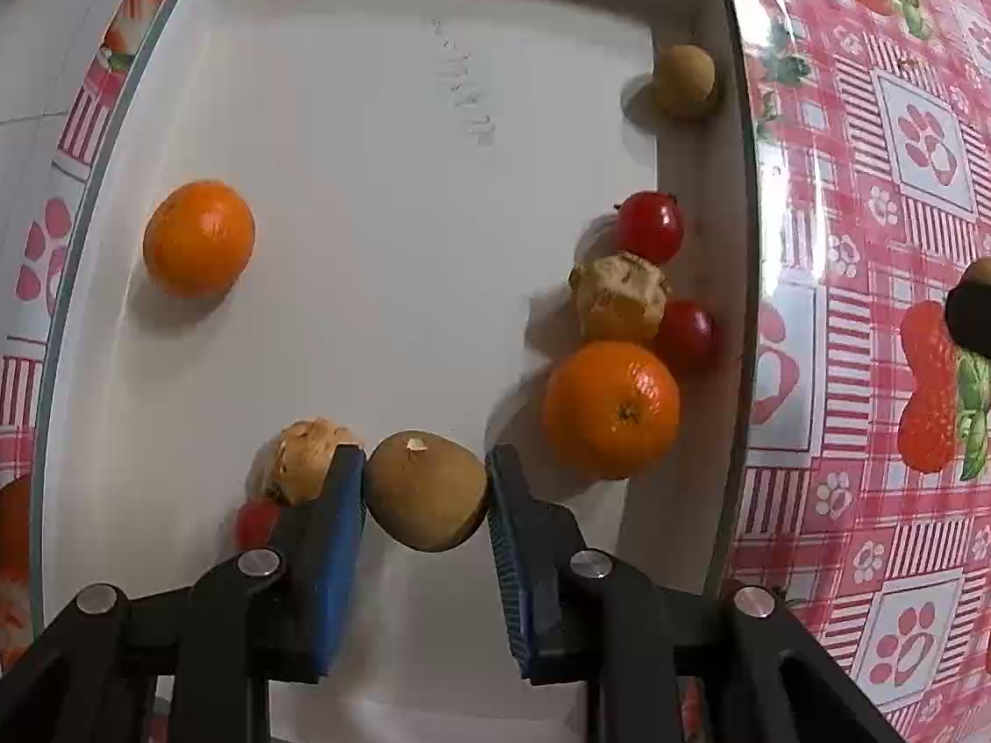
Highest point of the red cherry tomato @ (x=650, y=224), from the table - 2.3 centimetres.
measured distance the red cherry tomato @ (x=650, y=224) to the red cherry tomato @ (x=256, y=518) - 14.5 centimetres.
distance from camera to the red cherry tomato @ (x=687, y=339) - 15.0 centimetres.
